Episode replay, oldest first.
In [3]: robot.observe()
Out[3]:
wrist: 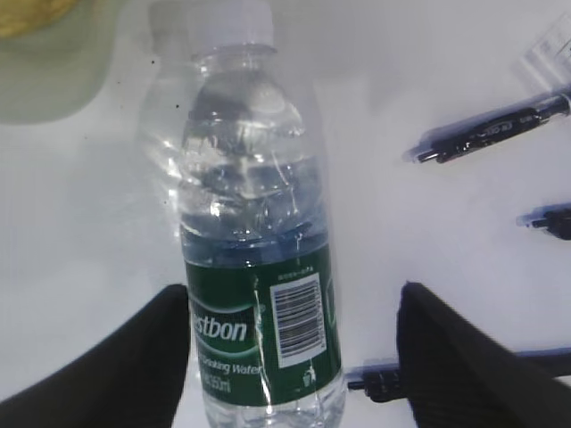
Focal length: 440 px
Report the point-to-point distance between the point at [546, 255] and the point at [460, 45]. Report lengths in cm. 11.6 centimetres
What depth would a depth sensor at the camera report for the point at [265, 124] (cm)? 16.0 centimetres
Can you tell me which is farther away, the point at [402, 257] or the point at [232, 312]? the point at [402, 257]
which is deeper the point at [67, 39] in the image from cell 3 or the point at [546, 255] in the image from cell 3 the point at [546, 255] in the image from cell 3
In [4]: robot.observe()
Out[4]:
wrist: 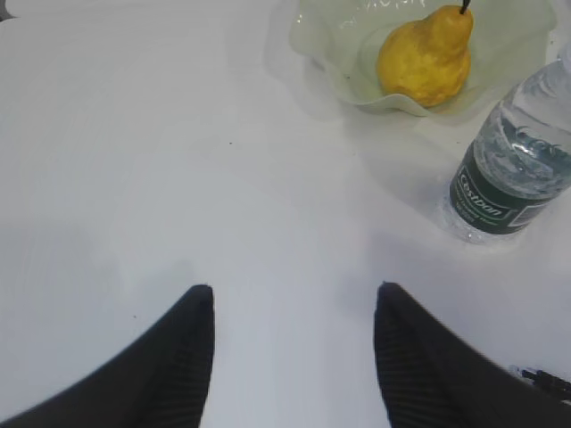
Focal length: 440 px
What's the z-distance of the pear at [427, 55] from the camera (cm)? 33.4 centimetres
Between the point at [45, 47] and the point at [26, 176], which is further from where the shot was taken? the point at [45, 47]
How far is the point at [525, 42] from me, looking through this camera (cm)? 37.0 centimetres
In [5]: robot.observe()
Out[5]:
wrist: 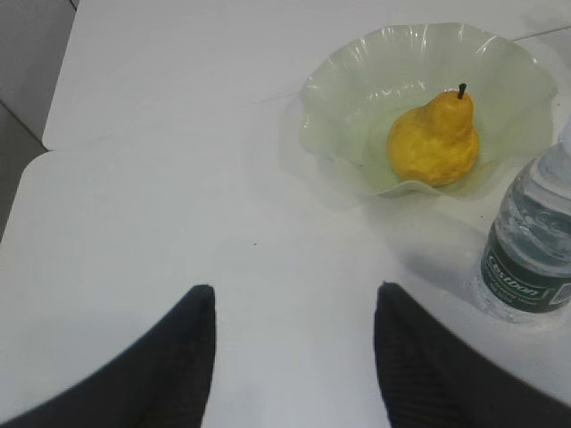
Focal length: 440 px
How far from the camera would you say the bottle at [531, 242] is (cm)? 23.7 centimetres
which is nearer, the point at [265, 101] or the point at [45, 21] the point at [265, 101]
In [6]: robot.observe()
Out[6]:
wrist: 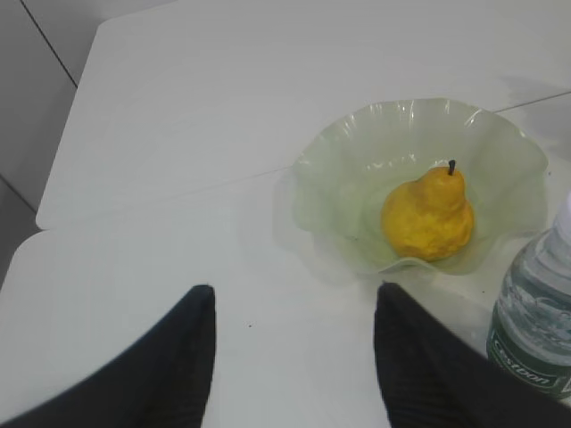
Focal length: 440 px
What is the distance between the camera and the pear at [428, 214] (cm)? 34.3 centimetres
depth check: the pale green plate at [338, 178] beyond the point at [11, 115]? no
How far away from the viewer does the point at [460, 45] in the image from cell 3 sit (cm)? 20.7 centimetres
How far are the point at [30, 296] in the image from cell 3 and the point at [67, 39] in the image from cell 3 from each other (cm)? 11.5 centimetres
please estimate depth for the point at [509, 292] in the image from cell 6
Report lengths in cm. 24.4 centimetres
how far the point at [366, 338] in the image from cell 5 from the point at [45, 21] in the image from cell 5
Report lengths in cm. 100.6 centimetres
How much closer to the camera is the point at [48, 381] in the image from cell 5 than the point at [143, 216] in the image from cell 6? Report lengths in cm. 14.7 centimetres
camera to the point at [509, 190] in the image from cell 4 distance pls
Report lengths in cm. 25.2 centimetres
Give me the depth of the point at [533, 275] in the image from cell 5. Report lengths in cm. 25.1 centimetres
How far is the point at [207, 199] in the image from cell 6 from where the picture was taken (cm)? 49.8 centimetres
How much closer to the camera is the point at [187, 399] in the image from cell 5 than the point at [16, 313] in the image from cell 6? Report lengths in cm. 35.2 centimetres
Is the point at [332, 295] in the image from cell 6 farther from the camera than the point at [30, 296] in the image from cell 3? yes
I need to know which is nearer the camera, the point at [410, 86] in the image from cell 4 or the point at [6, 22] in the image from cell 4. the point at [410, 86] in the image from cell 4
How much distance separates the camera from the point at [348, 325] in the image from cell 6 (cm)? 36.0 centimetres
